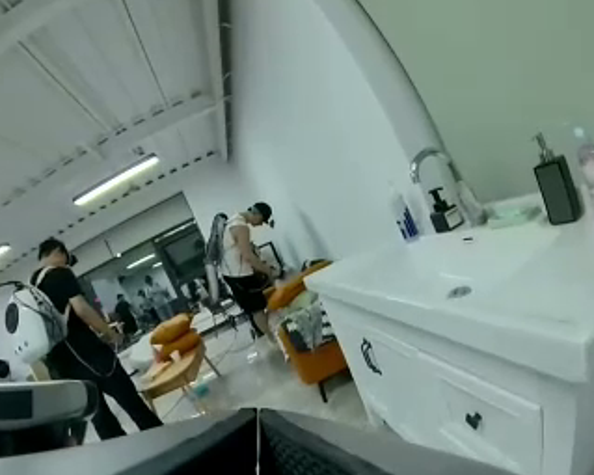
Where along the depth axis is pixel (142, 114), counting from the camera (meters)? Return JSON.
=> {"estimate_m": 2.81}
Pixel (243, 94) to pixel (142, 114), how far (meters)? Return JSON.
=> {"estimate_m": 1.20}
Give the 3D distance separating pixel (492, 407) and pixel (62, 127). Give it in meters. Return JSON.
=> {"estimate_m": 3.43}
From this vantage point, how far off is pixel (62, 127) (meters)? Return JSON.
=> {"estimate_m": 2.16}
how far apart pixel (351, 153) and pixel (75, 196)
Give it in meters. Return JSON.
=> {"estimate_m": 3.30}
